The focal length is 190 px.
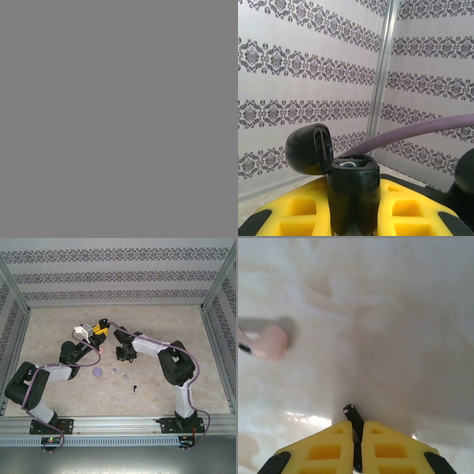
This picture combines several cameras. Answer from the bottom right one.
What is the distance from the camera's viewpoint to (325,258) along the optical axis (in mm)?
83

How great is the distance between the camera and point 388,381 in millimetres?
90

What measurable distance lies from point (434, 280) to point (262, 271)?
7.5 cm

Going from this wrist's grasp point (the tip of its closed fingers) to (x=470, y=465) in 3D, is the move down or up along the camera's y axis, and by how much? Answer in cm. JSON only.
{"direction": "down", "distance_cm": 1.8}

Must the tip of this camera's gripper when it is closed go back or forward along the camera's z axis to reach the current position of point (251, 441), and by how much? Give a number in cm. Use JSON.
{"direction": "forward", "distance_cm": 1.8}

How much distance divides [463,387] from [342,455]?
0.060 meters

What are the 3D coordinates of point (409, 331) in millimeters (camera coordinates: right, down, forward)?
(23, -11, 84)

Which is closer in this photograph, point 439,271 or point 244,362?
point 439,271

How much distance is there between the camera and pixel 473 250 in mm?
74

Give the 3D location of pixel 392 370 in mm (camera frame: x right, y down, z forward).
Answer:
(17, 6, 89)

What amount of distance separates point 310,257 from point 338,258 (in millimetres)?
13

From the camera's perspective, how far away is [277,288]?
89mm

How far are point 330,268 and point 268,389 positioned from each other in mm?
68

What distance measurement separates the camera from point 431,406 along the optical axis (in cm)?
9.0

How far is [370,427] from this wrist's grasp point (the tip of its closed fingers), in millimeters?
13

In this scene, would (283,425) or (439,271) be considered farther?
(283,425)

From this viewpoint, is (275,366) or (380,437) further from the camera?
(275,366)

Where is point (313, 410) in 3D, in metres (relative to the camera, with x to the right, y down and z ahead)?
(-0.022, 0.028, 0.100)

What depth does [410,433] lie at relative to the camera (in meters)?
0.094

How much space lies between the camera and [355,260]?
0.081 m

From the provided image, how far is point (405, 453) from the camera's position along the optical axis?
0.219 ft

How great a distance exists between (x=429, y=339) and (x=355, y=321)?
3.3 centimetres

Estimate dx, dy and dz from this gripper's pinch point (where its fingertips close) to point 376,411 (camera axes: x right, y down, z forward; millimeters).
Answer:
(9, -9, 2)

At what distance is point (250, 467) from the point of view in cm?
11.5
